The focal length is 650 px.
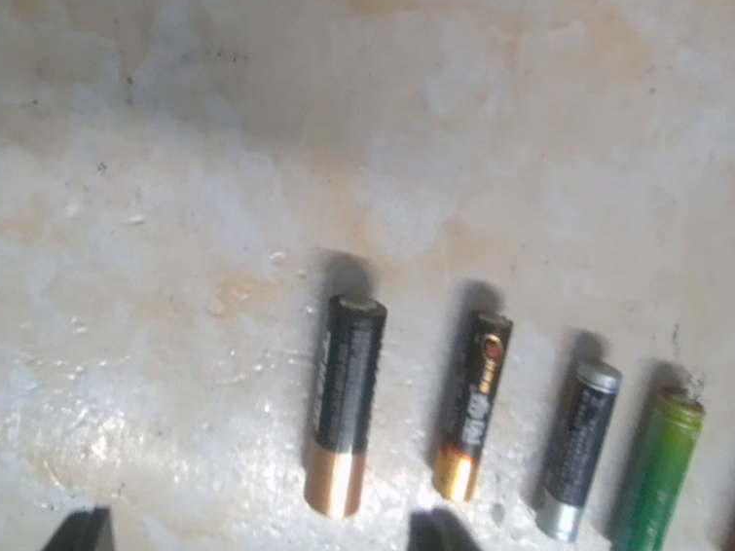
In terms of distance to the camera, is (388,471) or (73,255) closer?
(73,255)

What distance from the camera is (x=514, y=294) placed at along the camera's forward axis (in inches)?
6.66

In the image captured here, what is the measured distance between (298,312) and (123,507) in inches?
2.60

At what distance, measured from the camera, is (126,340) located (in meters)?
0.158

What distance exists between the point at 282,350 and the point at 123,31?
0.081 metres

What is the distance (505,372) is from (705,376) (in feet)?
0.166

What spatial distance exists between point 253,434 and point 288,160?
0.066m

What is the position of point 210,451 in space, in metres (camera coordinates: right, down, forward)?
(-0.041, 0.041, 0.170)

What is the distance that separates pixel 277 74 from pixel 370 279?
0.052m

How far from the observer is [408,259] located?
0.163 m

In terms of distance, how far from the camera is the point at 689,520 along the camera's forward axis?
195 mm

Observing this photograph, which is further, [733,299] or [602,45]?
[733,299]

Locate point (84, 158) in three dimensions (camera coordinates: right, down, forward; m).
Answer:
(-0.067, -0.026, 0.144)

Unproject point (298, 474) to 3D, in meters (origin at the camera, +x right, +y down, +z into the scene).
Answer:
(-0.019, 0.046, 0.175)

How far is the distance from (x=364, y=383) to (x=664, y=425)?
0.075 m

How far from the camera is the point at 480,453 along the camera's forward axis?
0.172 meters

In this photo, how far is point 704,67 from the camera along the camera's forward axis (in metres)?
0.160

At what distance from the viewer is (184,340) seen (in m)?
0.160

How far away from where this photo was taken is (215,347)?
6.37 inches

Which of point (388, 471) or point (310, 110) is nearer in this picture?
point (310, 110)

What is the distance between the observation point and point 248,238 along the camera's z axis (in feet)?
0.510
